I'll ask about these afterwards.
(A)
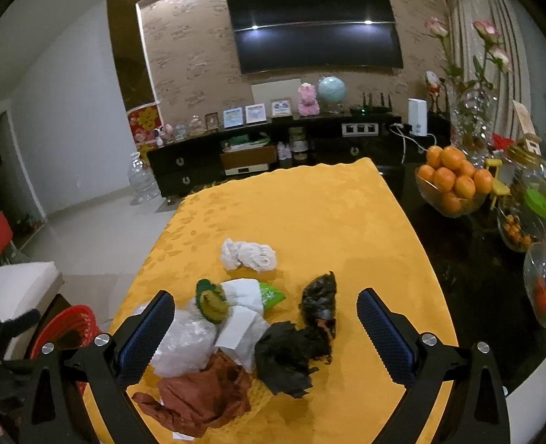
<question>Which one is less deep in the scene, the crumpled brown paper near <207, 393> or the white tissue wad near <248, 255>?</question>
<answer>The crumpled brown paper.</answer>
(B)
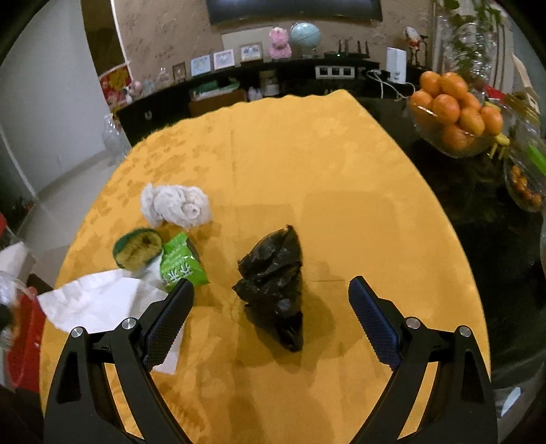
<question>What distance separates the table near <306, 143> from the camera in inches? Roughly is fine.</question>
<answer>11 inches.</answer>
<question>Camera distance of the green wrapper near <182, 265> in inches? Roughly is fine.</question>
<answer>6 inches.</answer>
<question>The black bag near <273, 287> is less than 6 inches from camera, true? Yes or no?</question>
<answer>Yes.</answer>
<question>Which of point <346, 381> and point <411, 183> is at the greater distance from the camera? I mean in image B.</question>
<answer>Point <411, 183>.</answer>
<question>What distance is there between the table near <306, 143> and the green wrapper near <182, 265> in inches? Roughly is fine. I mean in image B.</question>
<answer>9 inches.</answer>
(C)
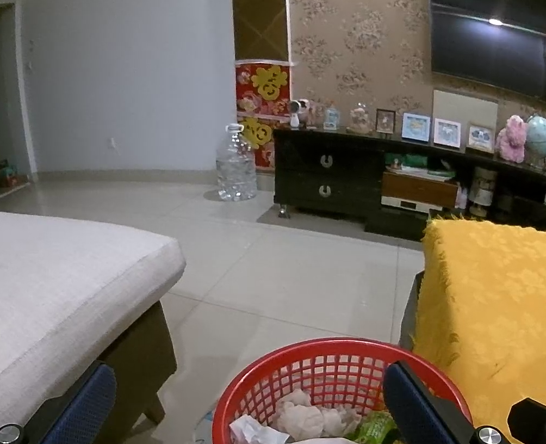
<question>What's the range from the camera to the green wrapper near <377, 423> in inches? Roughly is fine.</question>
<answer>10 inches.</answer>
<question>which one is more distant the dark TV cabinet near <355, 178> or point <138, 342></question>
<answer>The dark TV cabinet near <355, 178>.</answer>
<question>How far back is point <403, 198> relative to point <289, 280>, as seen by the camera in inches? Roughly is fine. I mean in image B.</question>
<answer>3 inches.</answer>
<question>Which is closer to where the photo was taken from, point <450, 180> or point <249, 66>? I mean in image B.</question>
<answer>Point <450, 180>.</answer>
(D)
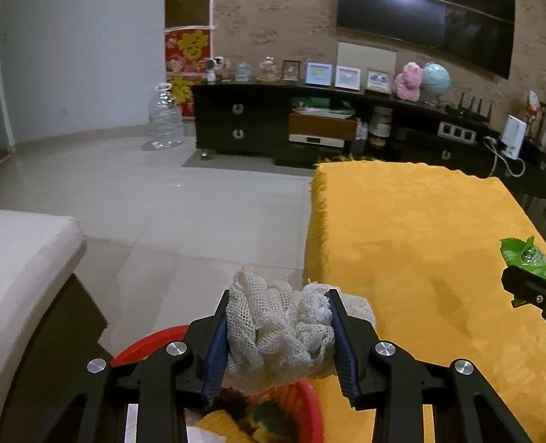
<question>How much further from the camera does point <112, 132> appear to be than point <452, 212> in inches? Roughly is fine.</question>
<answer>58 inches.</answer>
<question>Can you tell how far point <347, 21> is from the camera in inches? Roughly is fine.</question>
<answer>46 inches.</answer>
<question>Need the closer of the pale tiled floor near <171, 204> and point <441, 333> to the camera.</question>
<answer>Point <441, 333>.</answer>
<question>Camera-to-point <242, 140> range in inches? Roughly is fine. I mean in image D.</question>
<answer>54 inches.</answer>
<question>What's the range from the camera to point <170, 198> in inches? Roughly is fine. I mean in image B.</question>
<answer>7 inches.</answer>
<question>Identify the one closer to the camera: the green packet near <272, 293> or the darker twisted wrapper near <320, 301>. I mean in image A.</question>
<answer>The darker twisted wrapper.</answer>
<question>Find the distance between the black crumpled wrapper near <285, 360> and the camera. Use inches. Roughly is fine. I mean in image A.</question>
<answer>7 inches.</answer>
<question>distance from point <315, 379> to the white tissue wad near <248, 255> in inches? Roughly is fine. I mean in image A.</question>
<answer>7 inches.</answer>
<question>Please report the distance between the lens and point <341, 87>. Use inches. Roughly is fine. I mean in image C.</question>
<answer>69 inches.</answer>
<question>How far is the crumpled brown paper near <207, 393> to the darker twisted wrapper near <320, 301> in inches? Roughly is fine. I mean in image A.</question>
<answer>6 inches.</answer>
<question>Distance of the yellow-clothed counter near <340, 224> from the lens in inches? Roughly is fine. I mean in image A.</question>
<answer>16 inches.</answer>
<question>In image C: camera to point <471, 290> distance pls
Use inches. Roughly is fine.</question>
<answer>16 inches.</answer>
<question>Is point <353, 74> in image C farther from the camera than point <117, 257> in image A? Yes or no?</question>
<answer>Yes.</answer>
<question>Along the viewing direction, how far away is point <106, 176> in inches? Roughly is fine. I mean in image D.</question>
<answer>54 inches.</answer>
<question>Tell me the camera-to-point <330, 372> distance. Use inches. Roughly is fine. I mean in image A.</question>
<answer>8 inches.</answer>
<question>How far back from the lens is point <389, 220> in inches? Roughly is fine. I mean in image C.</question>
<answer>58 inches.</answer>
